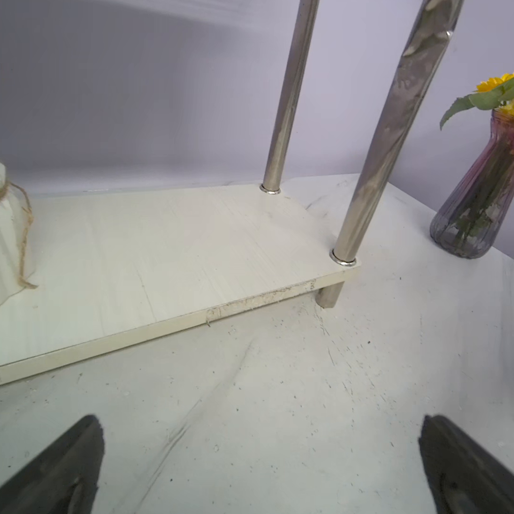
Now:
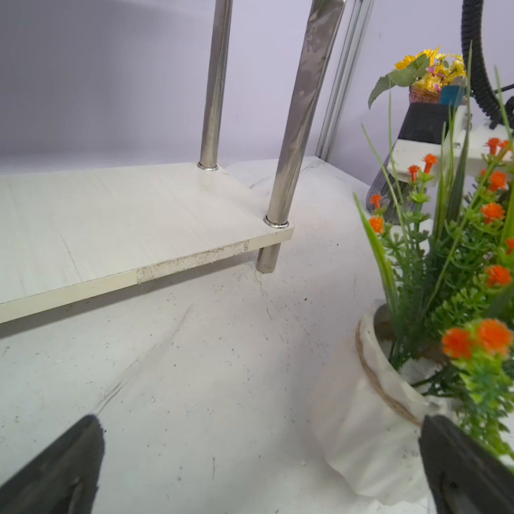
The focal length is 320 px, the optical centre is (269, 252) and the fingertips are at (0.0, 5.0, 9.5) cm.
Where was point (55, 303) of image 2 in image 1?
[130, 342]
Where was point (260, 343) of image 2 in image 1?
[323, 392]
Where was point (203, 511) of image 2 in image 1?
out of view
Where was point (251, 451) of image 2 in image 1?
out of view
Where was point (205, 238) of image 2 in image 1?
[272, 274]
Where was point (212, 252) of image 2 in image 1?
[279, 291]
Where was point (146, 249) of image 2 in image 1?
[215, 286]
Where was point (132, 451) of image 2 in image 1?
[197, 507]
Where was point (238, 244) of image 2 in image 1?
[305, 283]
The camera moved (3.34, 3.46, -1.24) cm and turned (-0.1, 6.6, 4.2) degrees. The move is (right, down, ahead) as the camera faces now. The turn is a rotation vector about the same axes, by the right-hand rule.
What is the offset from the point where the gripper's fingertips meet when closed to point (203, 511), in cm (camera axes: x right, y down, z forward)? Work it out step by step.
Match in image 1: out of view, so can't triangulate
Estimated depth: about 19.9 cm
Right of the camera: about -4.1 cm
Down from the camera: about 15.1 cm
Offset = (right, down, depth) - fingertips = (-4.1, 15.1, 19.9) - (0.0, 5.0, 9.5) = (-4.1, 10.1, 10.4) cm
If I closed now, would that point be between the fingertips? no
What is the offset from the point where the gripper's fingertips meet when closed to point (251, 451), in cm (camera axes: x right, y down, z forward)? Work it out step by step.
Match in image 1: out of view, so can't triangulate
Estimated depth: about 23.3 cm
Right of the camera: about -1.3 cm
Down from the camera: about 13.6 cm
Offset = (right, down, depth) - fingertips = (-1.3, 13.6, 23.3) - (0.0, 5.0, 9.5) = (-1.3, 8.6, 13.8) cm
If I closed now, would that point be between the fingertips? no
